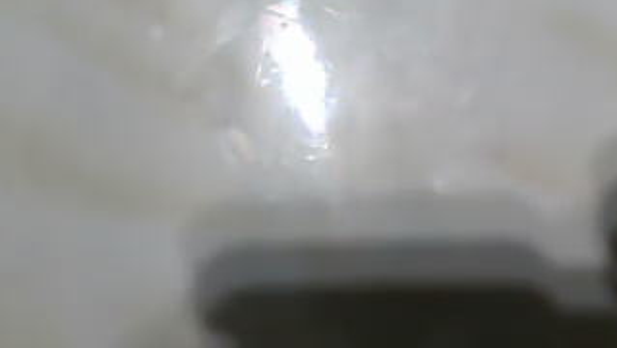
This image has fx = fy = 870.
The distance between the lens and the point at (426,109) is 9.7 in.
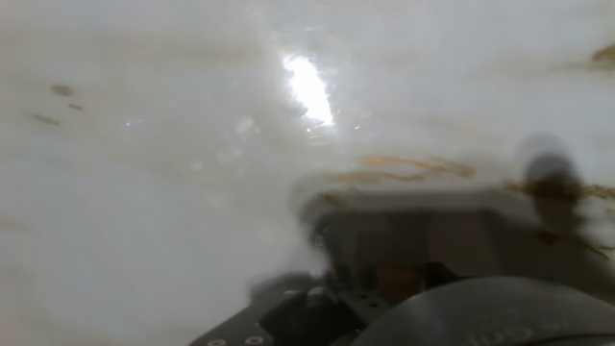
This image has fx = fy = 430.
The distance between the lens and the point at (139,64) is 8.4 in.
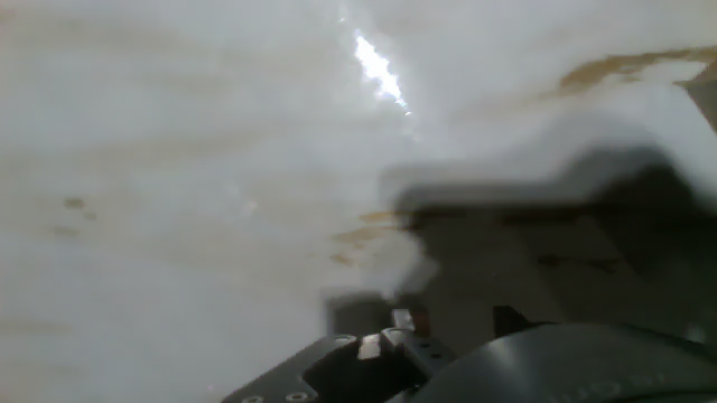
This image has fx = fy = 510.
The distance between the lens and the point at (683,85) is 9.9 in.
